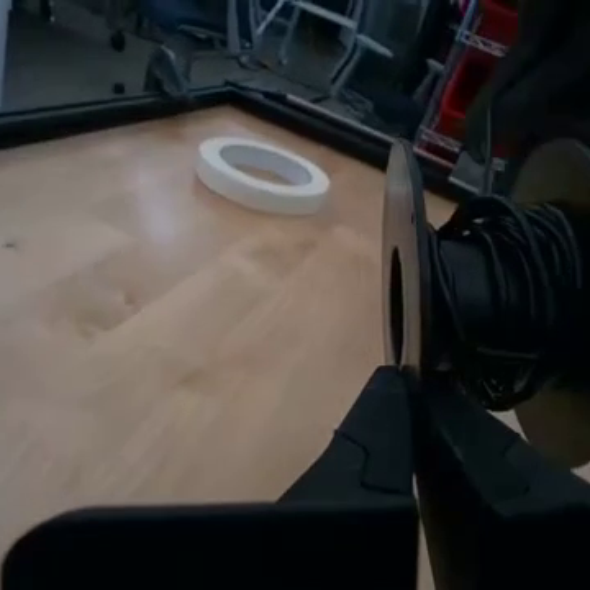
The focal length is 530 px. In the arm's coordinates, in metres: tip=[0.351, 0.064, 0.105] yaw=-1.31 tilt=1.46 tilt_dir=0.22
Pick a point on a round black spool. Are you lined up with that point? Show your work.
Round black spool: pixel (502, 295)
Spot straight below the gripper: (413, 392)
Offset right in the picture ≈ 0.011 m
Offset up in the picture ≈ 0.010 m
Picture right, in the arm's axes = (cos(yaw), sin(yaw)) = (cos(-1.31), sin(-1.31)) = (0.258, -0.966)
Picture up, in the arm's axes = (-sin(yaw), cos(yaw)) = (0.966, 0.258)
Move = offset right × picture right + offset up × picture up = 0.011 × (0.258, -0.966) + 0.010 × (0.966, 0.258) = (0.012, -0.008) m
New position = tip + move = (0.351, 0.064) + (0.012, -0.008) = (0.363, 0.056) m
Length of the move = √(0.012² + (-0.008)²) = 0.014 m
Lined up (within 0.02 m)? 0.014 < 0.02, so yes
